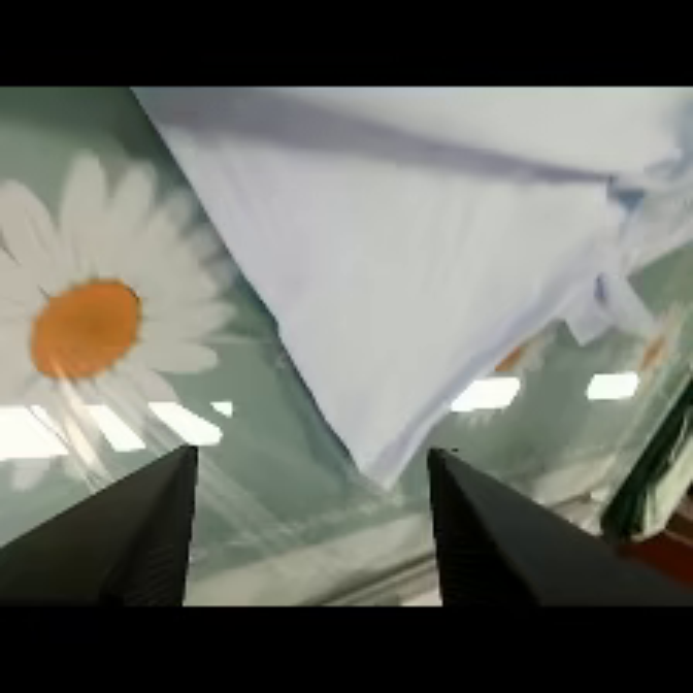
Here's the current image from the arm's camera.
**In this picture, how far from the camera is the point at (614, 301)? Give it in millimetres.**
565 millimetres

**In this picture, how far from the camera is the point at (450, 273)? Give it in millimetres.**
382 millimetres

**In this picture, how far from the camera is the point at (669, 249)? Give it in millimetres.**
599 millimetres

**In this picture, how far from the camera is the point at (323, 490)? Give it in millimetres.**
397 millimetres

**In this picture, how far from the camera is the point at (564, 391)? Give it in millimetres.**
586 millimetres

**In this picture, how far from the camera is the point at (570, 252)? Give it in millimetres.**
471 millimetres

